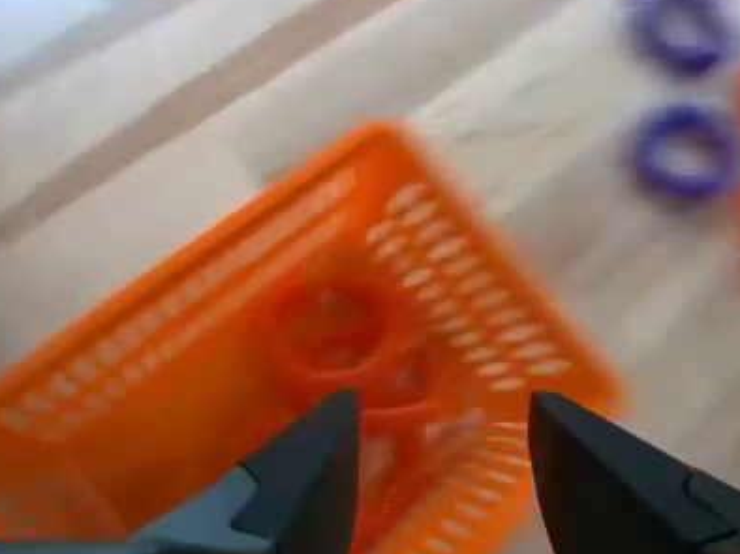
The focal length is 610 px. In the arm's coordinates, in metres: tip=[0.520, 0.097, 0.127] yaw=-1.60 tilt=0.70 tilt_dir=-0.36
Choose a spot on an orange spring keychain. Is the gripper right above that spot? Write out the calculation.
Orange spring keychain: at (342, 338)
Spot straight below the gripper: (347, 464)
Error right in the picture ≈ -0.007 m
Error up in the picture ≈ 0.038 m
Picture right, in the arm's axes = (cos(yaw), sin(yaw)) = (cos(-1.60), sin(-1.60)) = (-0.029, -1.000)
Picture up, in the arm's axes = (-sin(yaw), cos(yaw)) = (1.000, -0.029)
Move = error right · picture right + error up · picture up = -0.007 · (-0.029, -1.000) + 0.038 · (1.000, -0.029) = (0.038, 0.006) m
Target = tip + move = (0.520, 0.097) + (0.038, 0.006) = (0.558, 0.103) m
Distance to move = √(0.038² + 0.006²) = 0.038 m
Lined up (within 0.02 m)? 0.038 ≥ 0.02, so no
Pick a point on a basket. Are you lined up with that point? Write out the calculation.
Basket: at (286, 404)
Spot straight below the gripper: (347, 464)
Error right in the picture ≈ -0.024 m
Error up in the picture ≈ 0.017 m
Picture right, in the arm's axes = (cos(yaw), sin(yaw)) = (cos(-1.60), sin(-1.60)) = (-0.029, -1.000)
Picture up, in the arm's axes = (-sin(yaw), cos(yaw)) = (1.000, -0.029)
Move = error right · picture right + error up · picture up = -0.024 · (-0.029, -1.000) + 0.017 · (1.000, -0.029) = (0.018, 0.024) m
Target = tip + move = (0.520, 0.097) + (0.018, 0.024) = (0.538, 0.121) m
Distance to move = √(0.018² + 0.024²) = 0.030 m
Lined up (within 0.02 m)? 0.030 ≥ 0.02, so no
